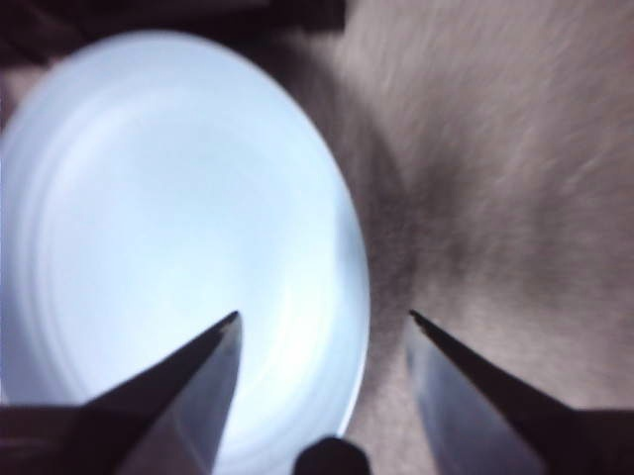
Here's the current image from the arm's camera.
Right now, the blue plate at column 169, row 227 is 0.114 m from the gripper tips.
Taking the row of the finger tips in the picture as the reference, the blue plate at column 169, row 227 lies above it.
